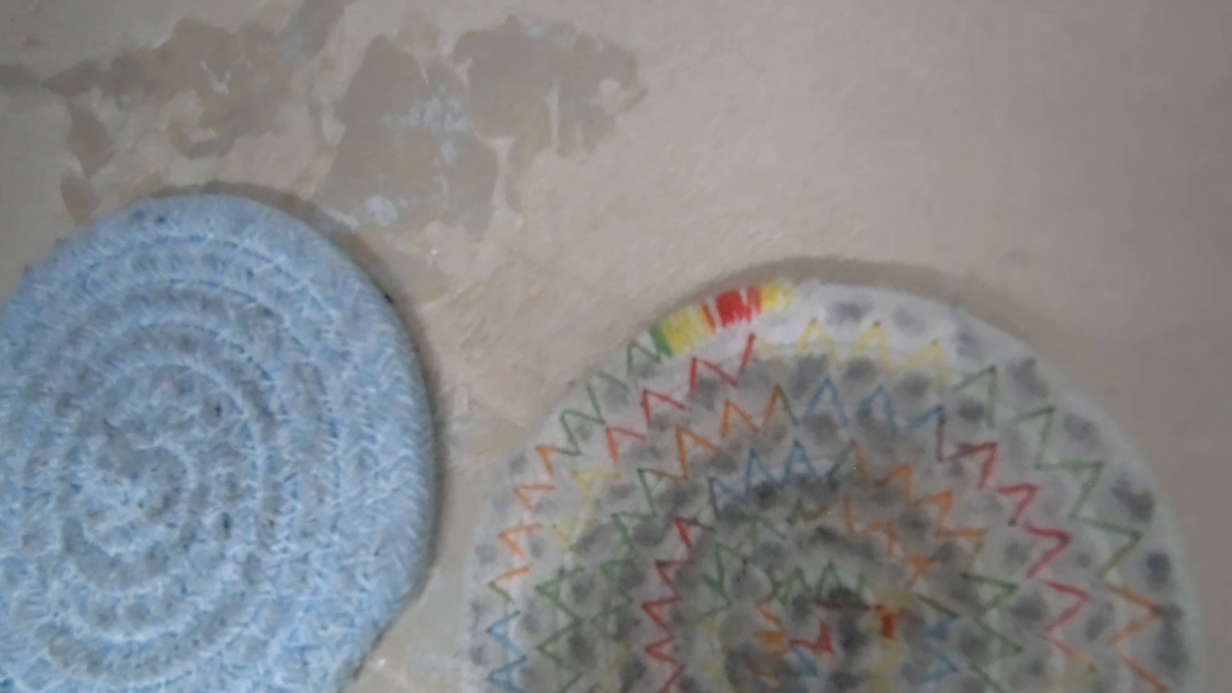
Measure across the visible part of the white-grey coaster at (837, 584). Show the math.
Actual span ≈ 10.9 cm
Edge pixels: (461, 650), (1195, 677)
Apparent span = √((1195 − 461)² + (677 − 650)²) = 734 px
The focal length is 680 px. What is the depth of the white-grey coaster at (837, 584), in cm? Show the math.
Distance from the camera = focal length × actual span / apparent span = 680 × 10.9 / 734 = 10.1 cm
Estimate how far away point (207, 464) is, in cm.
12.5
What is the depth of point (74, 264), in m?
0.136
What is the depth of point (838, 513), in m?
0.102
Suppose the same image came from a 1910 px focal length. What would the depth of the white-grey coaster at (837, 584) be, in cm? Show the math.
Distance from the camera = focal length × actual span / apparent span = 1910 × 10.9 / 734 = 28.4 cm
